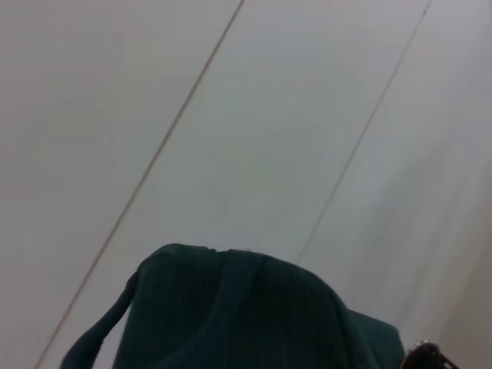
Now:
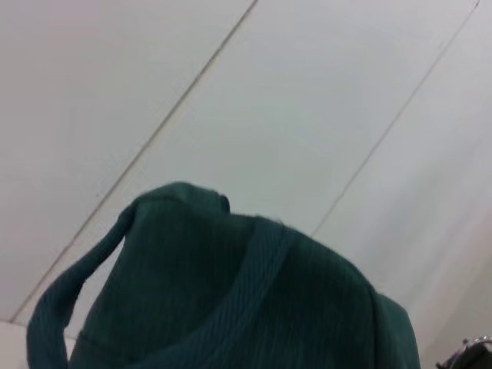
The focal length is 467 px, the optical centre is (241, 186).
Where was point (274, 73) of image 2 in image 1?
[240, 114]
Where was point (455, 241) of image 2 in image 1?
[447, 231]
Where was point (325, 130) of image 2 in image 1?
[298, 154]
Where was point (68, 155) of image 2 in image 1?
[63, 223]
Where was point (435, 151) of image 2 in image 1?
[409, 152]
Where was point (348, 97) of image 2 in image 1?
[315, 121]
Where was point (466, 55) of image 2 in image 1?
[421, 61]
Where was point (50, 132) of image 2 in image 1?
[44, 206]
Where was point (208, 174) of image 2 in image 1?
[195, 215]
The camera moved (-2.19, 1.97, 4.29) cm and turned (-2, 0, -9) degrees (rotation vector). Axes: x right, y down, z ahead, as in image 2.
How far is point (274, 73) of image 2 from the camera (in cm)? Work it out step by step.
Match in image 1: (240, 114)
Lens distortion: small
With the camera's turn undone = (240, 114) rotated by (2, 0, 9) degrees = (253, 98)
Disparity in y = 98 − 73 = 25 px
Pixels from centre = 98 − 186 = -88 px
Depth = (focal length × move down − pixels from centre × move ahead) ÷ disparity = (467 × 1.97 − (-88) × 4.29) ÷ 25 = (919.99 − (-377.52)) ÷ 25 = 1297.51 ÷ 25 = 51.9 cm
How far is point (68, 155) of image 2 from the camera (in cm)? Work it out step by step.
Match in image 1: (63, 223)
Lens distortion: small
With the camera's turn undone = (63, 223) rotated by (2, 0, 9) degrees = (61, 178)
Disparity in y = 178 − 155 = 23 px
Pixels from centre = 178 − 186 = -8 px
Depth = (focal length × move down − pixels from centre × move ahead) ÷ disparity = (467 × 1.97 − (-8) × 4.29) ÷ 23 = (919.99 − (-34.32)) ÷ 23 = 954.31 ÷ 23 = 41.5 cm
